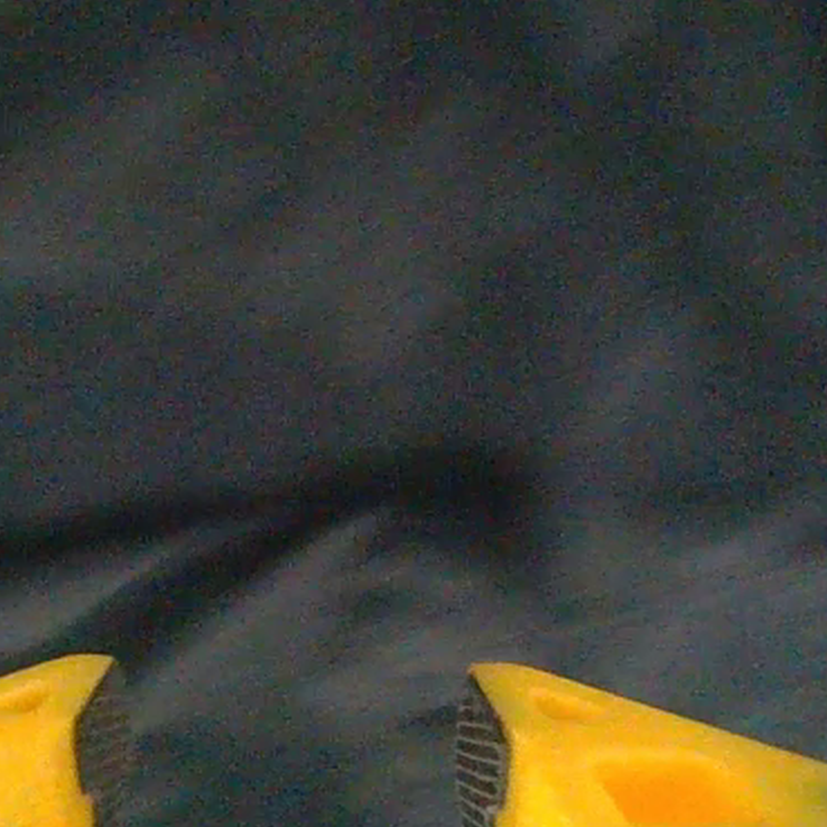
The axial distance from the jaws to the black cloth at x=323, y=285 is 86 millimeters.
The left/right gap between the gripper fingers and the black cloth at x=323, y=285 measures 6 millimeters right.
